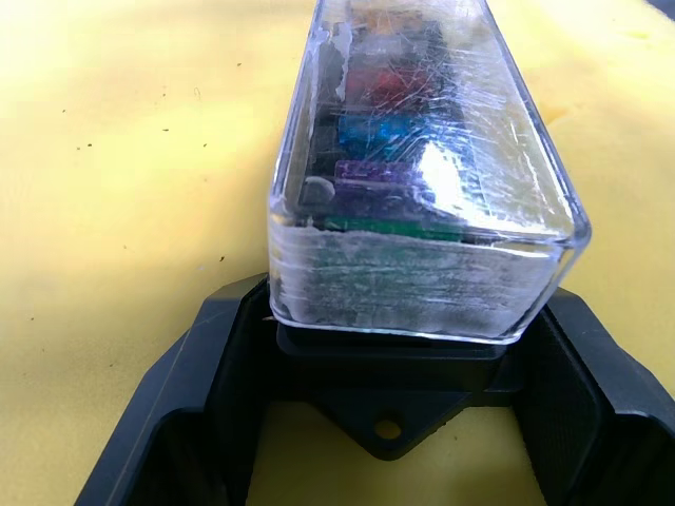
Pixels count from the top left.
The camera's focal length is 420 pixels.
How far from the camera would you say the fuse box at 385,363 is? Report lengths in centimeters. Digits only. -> 7.0
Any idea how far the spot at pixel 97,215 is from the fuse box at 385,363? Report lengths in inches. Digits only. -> 3.7
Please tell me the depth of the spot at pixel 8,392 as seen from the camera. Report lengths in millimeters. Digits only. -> 86
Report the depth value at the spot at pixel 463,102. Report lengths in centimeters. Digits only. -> 8.1
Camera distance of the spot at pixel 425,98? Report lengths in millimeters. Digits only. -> 80
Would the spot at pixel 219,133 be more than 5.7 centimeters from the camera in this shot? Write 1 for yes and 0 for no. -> 1
